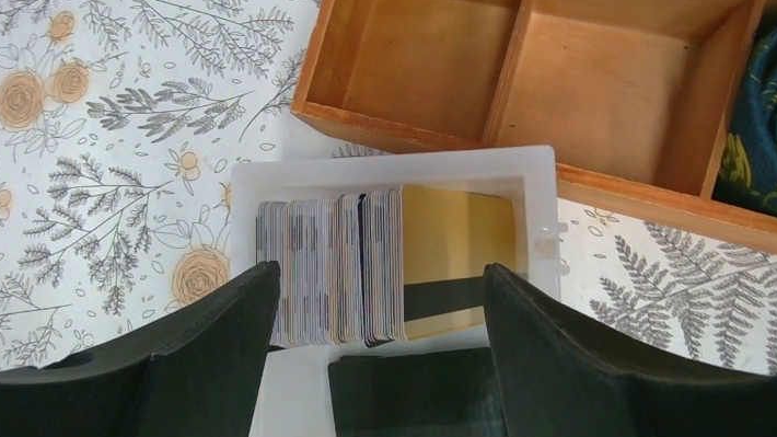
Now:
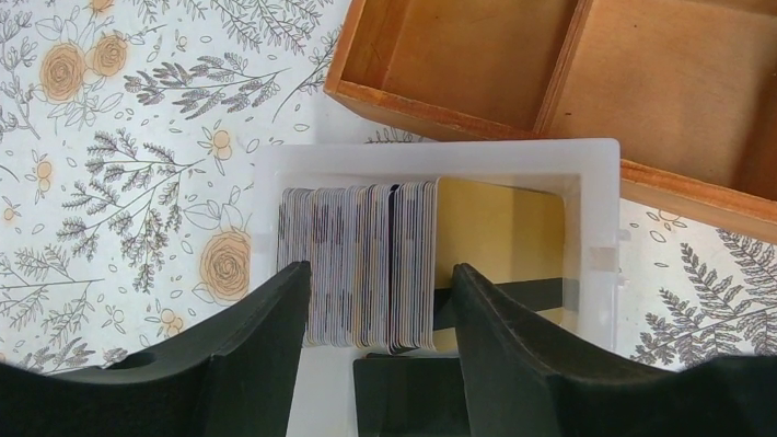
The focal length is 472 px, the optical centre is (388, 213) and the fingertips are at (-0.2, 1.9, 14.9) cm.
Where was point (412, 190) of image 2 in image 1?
[378, 197]
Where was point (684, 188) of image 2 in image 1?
[611, 186]
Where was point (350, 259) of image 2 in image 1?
[325, 263]
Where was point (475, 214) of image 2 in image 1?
[436, 217]
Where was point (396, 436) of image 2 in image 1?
[371, 432]
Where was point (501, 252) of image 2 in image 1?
[460, 251]
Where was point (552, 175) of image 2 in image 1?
[500, 180]
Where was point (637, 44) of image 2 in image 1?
[567, 63]
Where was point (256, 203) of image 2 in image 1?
[226, 220]
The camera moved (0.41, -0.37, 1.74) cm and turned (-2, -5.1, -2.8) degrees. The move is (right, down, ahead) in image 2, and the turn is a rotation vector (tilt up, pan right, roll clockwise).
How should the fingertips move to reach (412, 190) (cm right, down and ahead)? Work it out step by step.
Match in image 1: (378, 197)
Lens distortion: small
Without the rotation = (378, 197) rotated by (2, 5.1, 2.8) degrees = (421, 181)
Disparity in x = 421 − 412 = 9 px, too small to triangulate
Estimated depth ≈ 15.2 cm
Right of the camera = (x − centre x) × depth ÷ focal length = (412 − 388) × 15.2 ÷ 472 = 0.8 cm
Down from the camera = (y − centre y) × depth ÷ focal length = (190 − 213) × 15.2 ÷ 472 = -0.7 cm
From the fingertips = (right, down, depth) − fingertips = (0.8, -0.7, 15.2) − (-0.2, 1.9, 14.9) = (1.0, -2.6, 0.3) cm
Between the fingers? no
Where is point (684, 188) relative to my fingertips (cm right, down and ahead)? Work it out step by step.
Match in image 1: (611, 186)
Lens distortion: small, but the shift is too small to rely on once the turn is undone
Estimated depth ≈ 15.5 cm
Right of the camera = (x − centre x) × depth ÷ focal length = (684 − 388) × 15.5 ÷ 472 = 9.7 cm
Down from the camera = (y − centre y) × depth ÷ focal length = (188 − 213) × 15.5 ÷ 472 = -0.8 cm
From the fingertips = (right, down, depth) − fingertips = (9.7, -0.8, 15.5) − (-0.2, 1.9, 14.9) = (9.9, -2.7, 0.6) cm
Between the fingers? no
